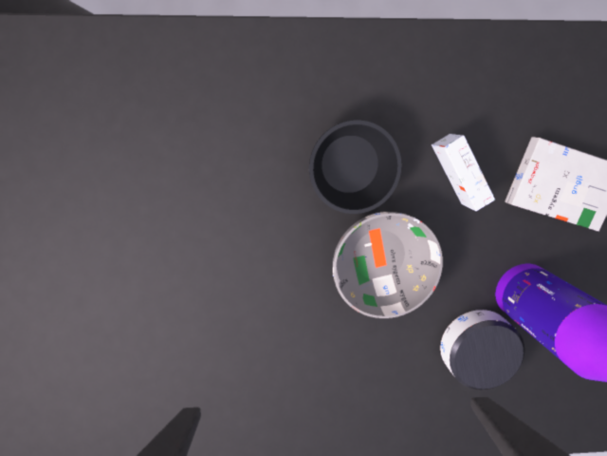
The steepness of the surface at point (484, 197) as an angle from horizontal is 0°.
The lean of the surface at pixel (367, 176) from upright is 89°.
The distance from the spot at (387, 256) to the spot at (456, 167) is 117 millimeters.
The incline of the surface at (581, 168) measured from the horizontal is 0°.
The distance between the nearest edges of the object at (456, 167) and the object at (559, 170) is 31 millimeters.
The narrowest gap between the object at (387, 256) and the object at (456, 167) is 48 millimeters.
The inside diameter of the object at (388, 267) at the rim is 105 millimeters.
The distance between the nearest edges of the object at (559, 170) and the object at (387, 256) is 94 millimeters.
